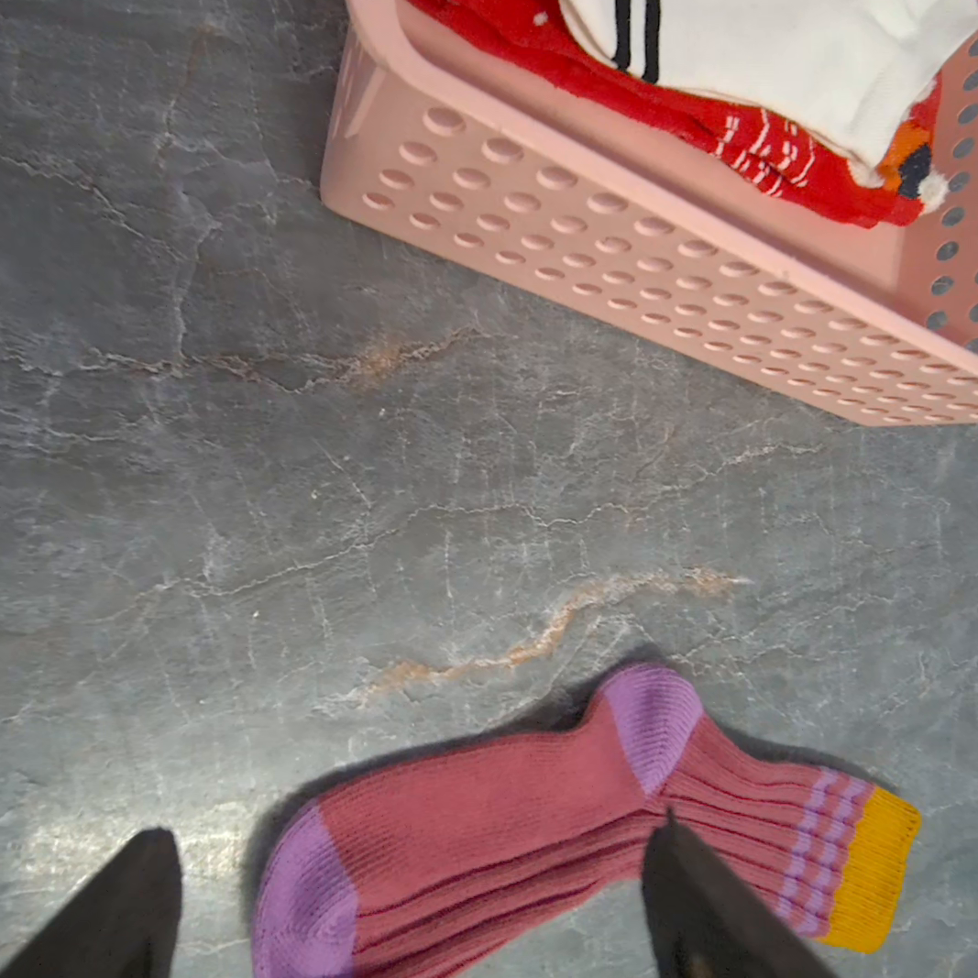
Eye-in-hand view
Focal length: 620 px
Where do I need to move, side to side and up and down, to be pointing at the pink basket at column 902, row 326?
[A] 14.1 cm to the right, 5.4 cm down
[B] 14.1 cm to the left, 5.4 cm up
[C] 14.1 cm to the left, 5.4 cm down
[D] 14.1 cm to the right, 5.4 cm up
[D] 14.1 cm to the right, 5.4 cm up
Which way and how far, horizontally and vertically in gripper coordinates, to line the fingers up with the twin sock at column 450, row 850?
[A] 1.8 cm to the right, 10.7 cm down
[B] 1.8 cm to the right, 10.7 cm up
[A] 1.8 cm to the right, 10.7 cm down
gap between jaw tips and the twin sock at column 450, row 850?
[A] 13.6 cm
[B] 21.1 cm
[A] 13.6 cm
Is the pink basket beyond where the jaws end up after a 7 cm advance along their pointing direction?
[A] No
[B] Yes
[B] Yes
